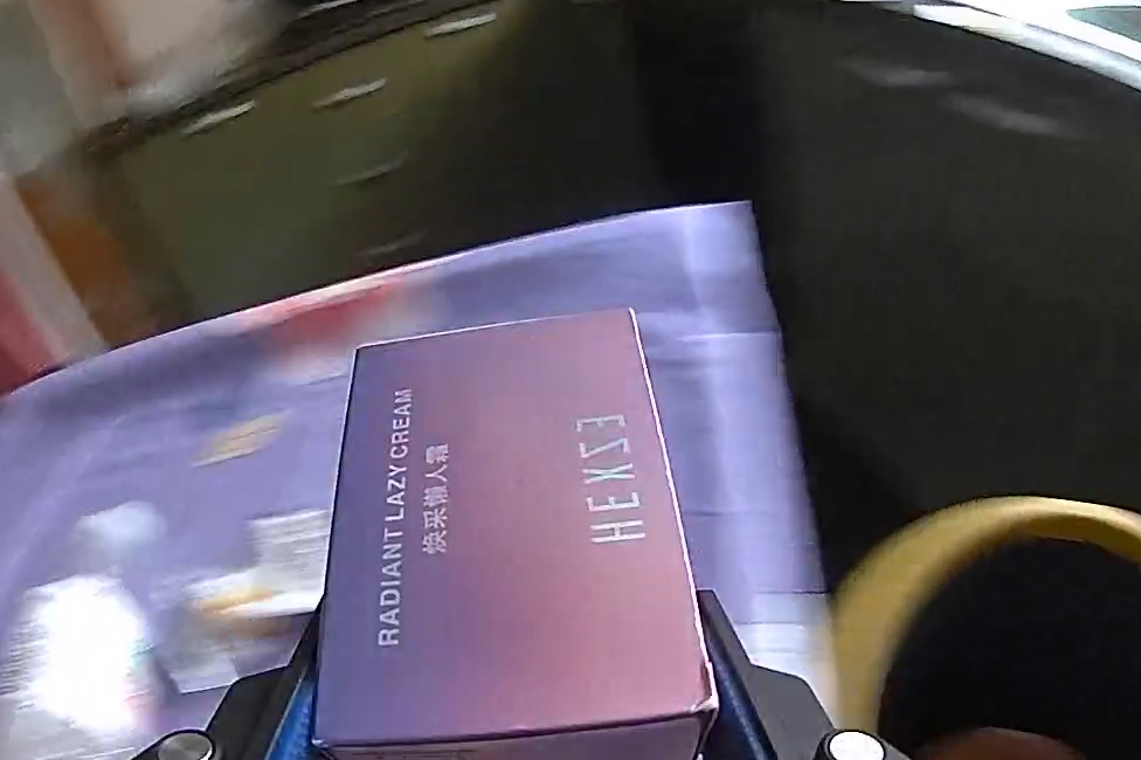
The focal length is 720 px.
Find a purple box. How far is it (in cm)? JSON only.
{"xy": [509, 554], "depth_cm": 10.2}
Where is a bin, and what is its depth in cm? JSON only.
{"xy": [1088, 719], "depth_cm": 28.4}
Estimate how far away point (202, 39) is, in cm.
171.0
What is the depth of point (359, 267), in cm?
191.3
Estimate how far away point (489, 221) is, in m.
1.919
